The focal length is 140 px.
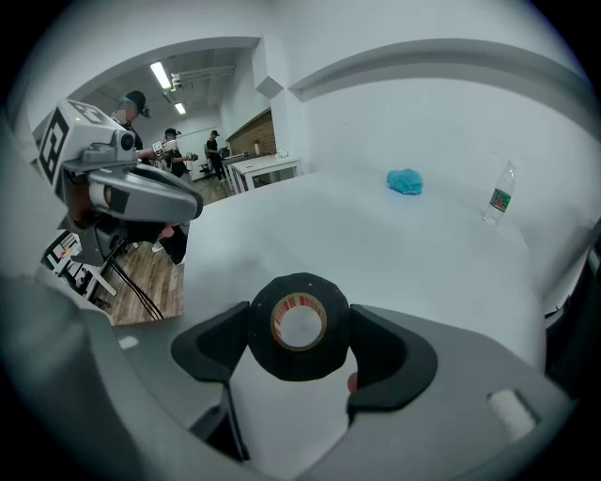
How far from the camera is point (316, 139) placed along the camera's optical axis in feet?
4.332

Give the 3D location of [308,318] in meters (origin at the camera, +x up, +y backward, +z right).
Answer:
(-0.103, -0.166, 0.010)

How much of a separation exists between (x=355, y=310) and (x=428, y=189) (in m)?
0.757

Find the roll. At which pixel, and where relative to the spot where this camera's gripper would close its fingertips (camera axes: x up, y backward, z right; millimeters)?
(299, 327), offset (-59, -52, 5)

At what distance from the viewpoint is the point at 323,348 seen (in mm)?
77

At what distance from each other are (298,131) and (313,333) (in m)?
1.807

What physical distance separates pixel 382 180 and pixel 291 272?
2.116 feet

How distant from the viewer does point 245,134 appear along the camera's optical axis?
3.165 meters

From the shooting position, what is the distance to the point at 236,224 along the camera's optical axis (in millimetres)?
386

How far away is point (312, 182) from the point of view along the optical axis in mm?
628

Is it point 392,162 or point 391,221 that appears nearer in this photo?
point 391,221

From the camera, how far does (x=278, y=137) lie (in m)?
1.613

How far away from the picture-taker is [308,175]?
74.7cm

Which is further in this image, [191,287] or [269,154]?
[269,154]

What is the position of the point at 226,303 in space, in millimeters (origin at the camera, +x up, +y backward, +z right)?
(-105, -197, -116)

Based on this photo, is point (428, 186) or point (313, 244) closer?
point (313, 244)

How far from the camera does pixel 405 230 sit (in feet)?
0.971

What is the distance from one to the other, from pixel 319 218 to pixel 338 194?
0.587ft
